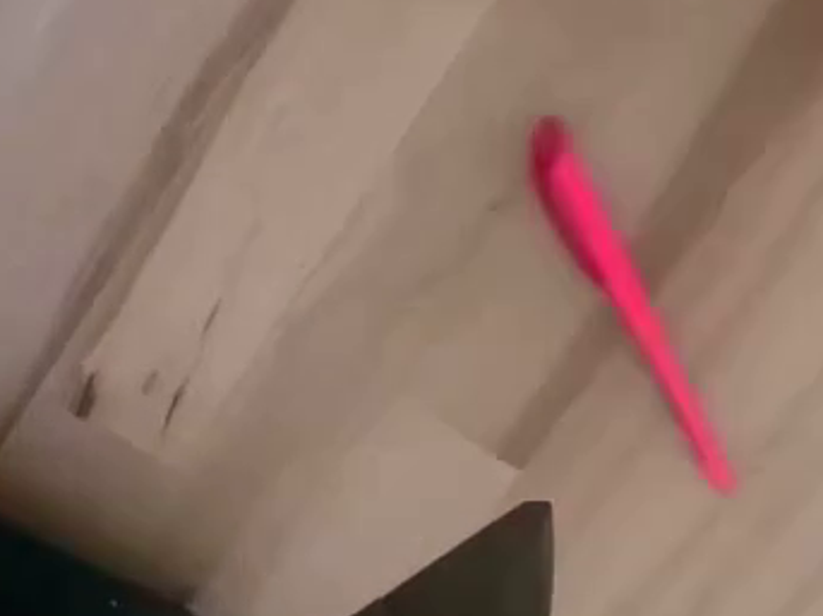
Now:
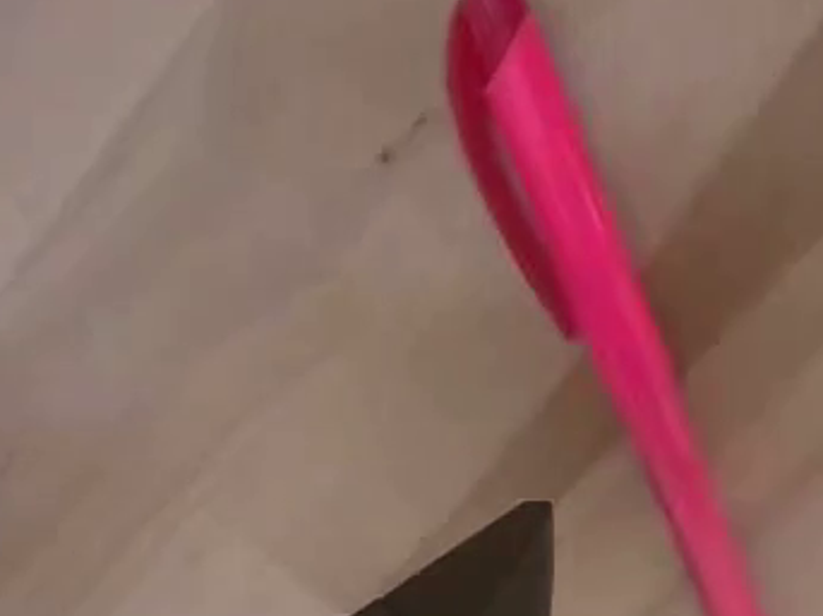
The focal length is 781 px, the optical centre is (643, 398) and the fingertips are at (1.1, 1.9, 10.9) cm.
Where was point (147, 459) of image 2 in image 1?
[371, 375]
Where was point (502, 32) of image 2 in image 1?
[555, 153]
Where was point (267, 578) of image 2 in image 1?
[438, 430]
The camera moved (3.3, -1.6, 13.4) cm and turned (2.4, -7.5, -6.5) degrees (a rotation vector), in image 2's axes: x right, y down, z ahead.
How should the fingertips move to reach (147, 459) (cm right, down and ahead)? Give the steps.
Match in image 1: (371, 375)
Lens distortion: small
With the camera's turn undone = (371, 375) rotated by (-2.4, 7.5, 6.5) degrees = (484, 384)
Shift in x = 484 − 147 = 337 px
Pixels from centre = 484 − 643 = -159 px
Depth = (focal length × move right − pixels from centre × move ahead) / shift = (781 × 3.3 − (-159) × 13.4) / 337 = (2577.3 − (-2130.6)) / 337 = 4707.9 / 337 = 14.0 cm
Right of the camera = (x − centre x) × depth / focal length = (147 − 643) × 14.0 / 781 = -8.9 cm
Down from the camera = (y − centre y) × depth / focal length = (459 − 398) × 14.0 / 781 = 1.1 cm
From the fingertips = (right, down, depth) − fingertips = (-8.9, 1.1, 14.0) − (1.1, 1.9, 10.9) = (-10.0, -0.8, 3.1) cm
Between the fingers? no
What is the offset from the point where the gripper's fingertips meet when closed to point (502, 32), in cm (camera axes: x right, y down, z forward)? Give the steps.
Match in image 1: (555, 153)
Lens distortion: small
With the camera's turn undone = (555, 153) rotated by (-2.4, 7.5, 6.5) degrees = (684, 187)
Shift in x = 684 − 502 = 182 px
Pixels from centre = 684 − 643 = 41 px
Depth = (focal length × move right − pixels from centre × move ahead) / shift = (781 × 3.3 − 41 × 13.4) / 182 = (2577.3 − 549.4) / 182 = 2027.9 / 182 = 11.1 cm
Right of the camera = (x − centre x) × depth / focal length = (502 − 643) × 11.1 / 781 = -2.0 cm
Down from the camera = (y − centre y) × depth / focal length = (32 − 398) × 11.1 / 781 = -5.2 cm
From the fingertips = (right, down, depth) − fingertips = (-2.0, -5.2, 11.1) − (1.1, 1.9, 10.9) = (-3.1, -7.1, 0.2) cm
Between the fingers? no
